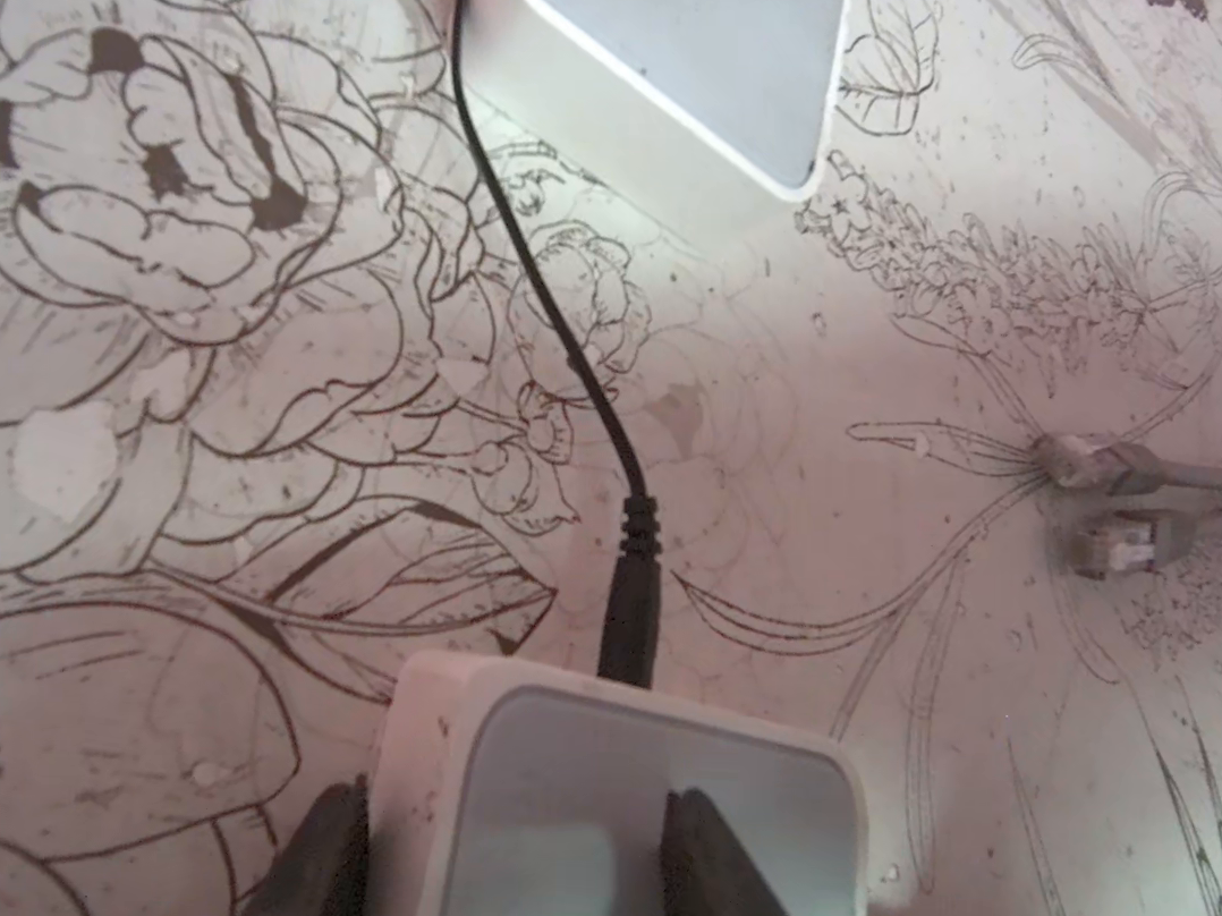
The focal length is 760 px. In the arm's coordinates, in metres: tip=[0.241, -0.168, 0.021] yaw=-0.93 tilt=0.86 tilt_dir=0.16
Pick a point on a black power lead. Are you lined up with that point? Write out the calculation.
Black power lead: at (636, 583)
Spot straight below the gripper: (507, 842)
Error right in the picture ≈ 0.028 m
Error up in the picture ≈ 0.030 m
Picture right, in the arm's axes = (cos(yaw), sin(yaw)) = (cos(-0.93), sin(-0.93)) = (0.598, -0.802)
Picture up, in the arm's axes = (-sin(yaw), cos(yaw)) = (0.802, 0.598)
Move = error right * picture right + error up * picture up = 0.028 * (0.598, -0.802) + 0.030 * (0.802, 0.598) = (0.041, -0.005) m
Target = tip + move = (0.241, -0.168) + (0.041, -0.005) = (0.282, -0.173) m
Length of the move = sqrt(0.041^2 + (-0.005)^2) = 0.041 m
Lined up (within 0.02 m)? 0.041 >= 0.02, so no
